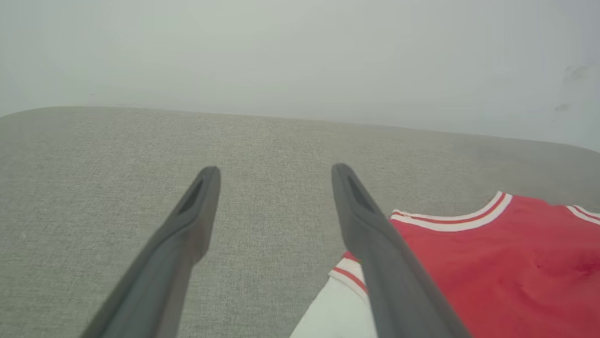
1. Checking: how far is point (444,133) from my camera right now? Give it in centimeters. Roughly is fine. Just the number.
48
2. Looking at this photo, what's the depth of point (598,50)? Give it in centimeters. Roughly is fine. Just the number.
63
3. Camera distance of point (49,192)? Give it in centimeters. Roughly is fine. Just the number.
25
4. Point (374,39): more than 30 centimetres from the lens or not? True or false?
true
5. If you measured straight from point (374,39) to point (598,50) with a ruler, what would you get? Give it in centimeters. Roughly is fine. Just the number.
55
